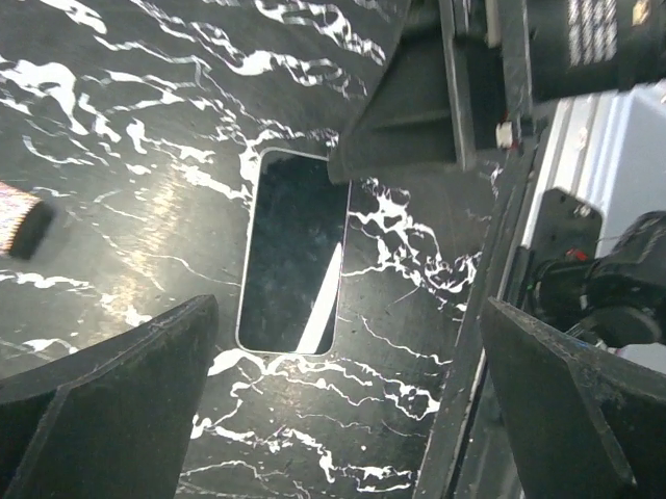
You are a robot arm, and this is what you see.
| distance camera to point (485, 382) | 0.38 metres. |
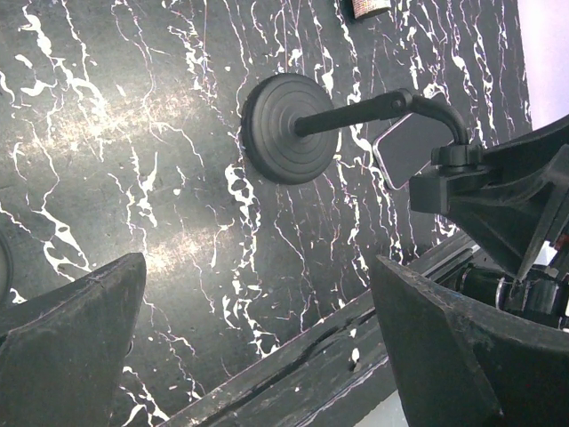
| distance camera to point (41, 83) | 0.28 metres. |
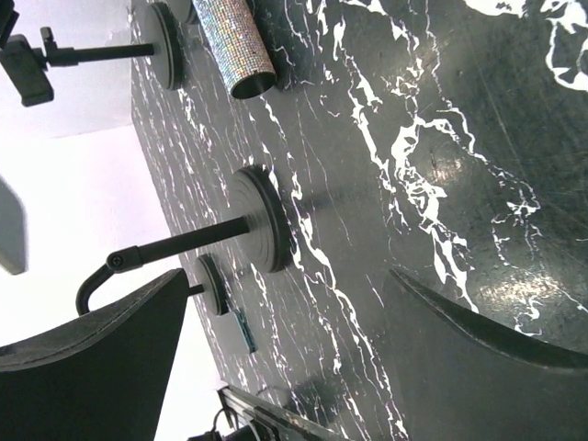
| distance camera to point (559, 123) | 0.14 metres. |
